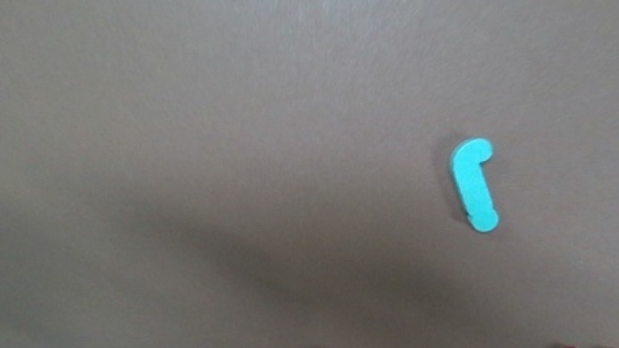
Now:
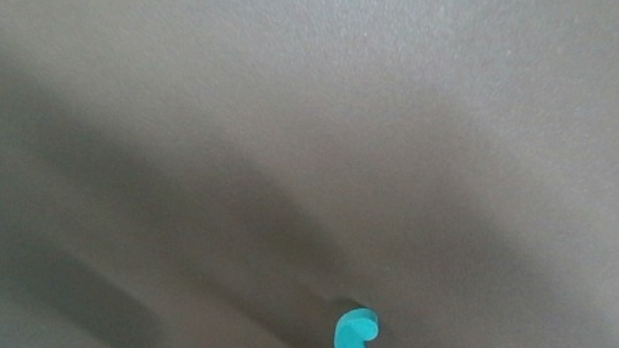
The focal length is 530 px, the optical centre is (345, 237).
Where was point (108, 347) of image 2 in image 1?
[238, 232]
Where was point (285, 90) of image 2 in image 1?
out of view
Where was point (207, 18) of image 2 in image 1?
out of view
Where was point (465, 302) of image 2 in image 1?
[563, 113]
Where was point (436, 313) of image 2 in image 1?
[539, 130]
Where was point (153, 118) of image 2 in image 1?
out of view
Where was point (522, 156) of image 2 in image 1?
out of view
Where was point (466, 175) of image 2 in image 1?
out of view
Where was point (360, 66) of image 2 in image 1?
out of view
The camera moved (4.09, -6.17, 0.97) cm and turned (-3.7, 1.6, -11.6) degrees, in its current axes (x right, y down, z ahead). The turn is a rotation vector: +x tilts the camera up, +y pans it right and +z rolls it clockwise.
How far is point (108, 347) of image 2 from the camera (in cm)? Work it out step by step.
In image 1: (238, 232)
Lens distortion: small
Corrected for the turn = (238, 232) rotated by (3.7, -1.6, 11.6) degrees = (229, 175)
Disparity in y = 175 - 347 = -172 px
Pixels from centre = 175 - 237 = -62 px
Depth = (focal length * move down - pixels from centre * move ahead) / disparity = (530 * (-6.17) - (-62) * 0.97) / (-172) = (-3270.1 - (-60.14)) / (-172) = -3209.96 / (-172) = 18.7 cm
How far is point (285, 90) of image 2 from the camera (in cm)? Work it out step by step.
In image 1: out of view, so can't triangulate
Depth: about 15.8 cm
